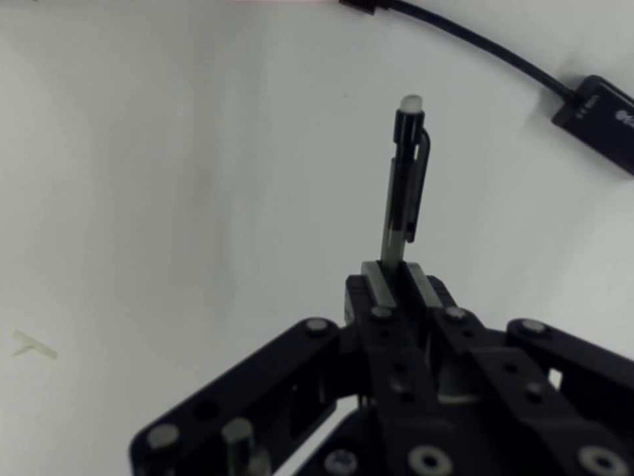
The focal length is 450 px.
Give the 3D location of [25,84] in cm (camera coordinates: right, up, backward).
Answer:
(-16.8, 8.8, -25.5)

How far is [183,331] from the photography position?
322 millimetres

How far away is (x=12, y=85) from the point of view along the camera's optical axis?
25.6cm

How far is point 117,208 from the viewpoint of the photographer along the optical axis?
28.4cm

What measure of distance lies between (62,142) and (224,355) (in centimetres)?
17.8

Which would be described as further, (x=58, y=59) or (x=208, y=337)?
(x=208, y=337)

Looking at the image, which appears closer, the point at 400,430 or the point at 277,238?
the point at 400,430

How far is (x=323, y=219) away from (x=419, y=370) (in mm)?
183

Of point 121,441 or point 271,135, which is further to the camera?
point 121,441

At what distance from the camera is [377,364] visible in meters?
0.098

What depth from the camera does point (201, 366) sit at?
0.335m

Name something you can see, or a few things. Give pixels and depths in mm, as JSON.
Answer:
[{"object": "small yellowish fleck", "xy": [36, 346], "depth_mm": 344}]

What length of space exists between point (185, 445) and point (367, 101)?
0.201 meters

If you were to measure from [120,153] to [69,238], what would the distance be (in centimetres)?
7.6

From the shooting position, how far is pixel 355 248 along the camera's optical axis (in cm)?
28.0

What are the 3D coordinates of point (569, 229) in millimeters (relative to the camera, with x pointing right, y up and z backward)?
(143, 5, -262)

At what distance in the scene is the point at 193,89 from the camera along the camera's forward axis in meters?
0.247

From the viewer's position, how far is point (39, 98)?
0.258 meters
